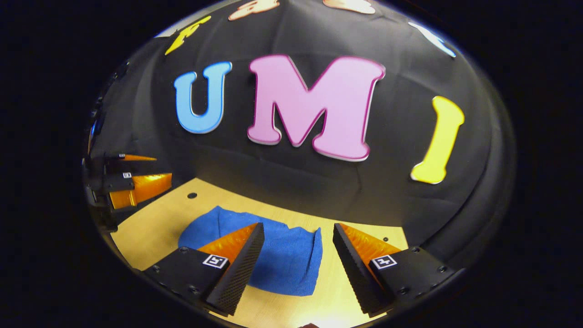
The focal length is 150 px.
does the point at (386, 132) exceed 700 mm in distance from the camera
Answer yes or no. no
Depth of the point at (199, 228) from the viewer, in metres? 0.404 m
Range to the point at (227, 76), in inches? 13.6 in
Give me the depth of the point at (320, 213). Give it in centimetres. 53.4 cm
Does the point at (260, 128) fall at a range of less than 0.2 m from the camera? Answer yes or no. no
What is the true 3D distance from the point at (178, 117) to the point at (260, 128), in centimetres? 42.4 cm
